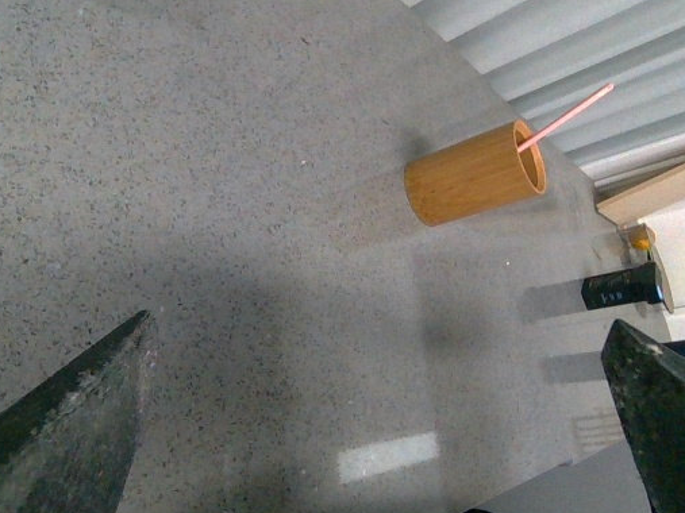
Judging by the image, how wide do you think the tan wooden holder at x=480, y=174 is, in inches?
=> 2.8 in
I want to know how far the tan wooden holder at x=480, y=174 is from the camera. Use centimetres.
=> 53.3 cm
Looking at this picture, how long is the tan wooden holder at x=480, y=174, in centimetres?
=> 14.4 cm
